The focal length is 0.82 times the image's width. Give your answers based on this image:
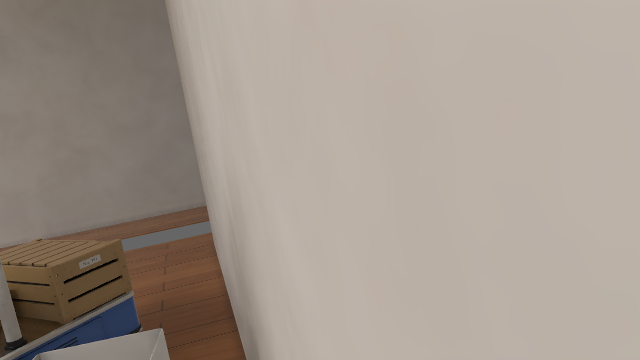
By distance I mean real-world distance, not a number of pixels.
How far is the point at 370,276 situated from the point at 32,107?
475.9 centimetres

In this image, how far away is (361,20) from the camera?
0.527 feet

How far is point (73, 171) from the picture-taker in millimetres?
4427

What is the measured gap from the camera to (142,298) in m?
2.579

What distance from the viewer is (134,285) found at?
280.2 centimetres

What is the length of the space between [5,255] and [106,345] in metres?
0.878

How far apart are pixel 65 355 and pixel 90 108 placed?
354.7cm

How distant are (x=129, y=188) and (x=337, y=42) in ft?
15.349

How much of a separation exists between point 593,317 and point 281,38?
22.0 cm

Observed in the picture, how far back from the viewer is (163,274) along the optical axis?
2.912 metres

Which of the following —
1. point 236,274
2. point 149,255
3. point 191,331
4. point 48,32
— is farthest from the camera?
point 48,32

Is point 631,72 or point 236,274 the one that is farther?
point 236,274

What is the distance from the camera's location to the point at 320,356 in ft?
1.155

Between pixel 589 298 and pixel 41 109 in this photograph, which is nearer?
pixel 589 298

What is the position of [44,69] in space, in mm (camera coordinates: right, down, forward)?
(-2239, -898, 4277)

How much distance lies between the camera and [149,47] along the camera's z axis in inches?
175.72

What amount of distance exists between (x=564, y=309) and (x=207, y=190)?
2.300 m

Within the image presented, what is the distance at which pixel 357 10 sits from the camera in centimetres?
16.2

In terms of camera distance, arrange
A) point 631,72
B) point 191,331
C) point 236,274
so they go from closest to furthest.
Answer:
point 631,72, point 236,274, point 191,331

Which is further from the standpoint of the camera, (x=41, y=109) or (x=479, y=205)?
(x=41, y=109)

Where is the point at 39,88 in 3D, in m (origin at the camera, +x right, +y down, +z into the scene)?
(-2.284, -0.745, 4.285)

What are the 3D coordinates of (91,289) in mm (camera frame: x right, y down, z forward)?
(-758, 363, 1745)

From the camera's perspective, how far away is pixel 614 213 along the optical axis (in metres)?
0.078
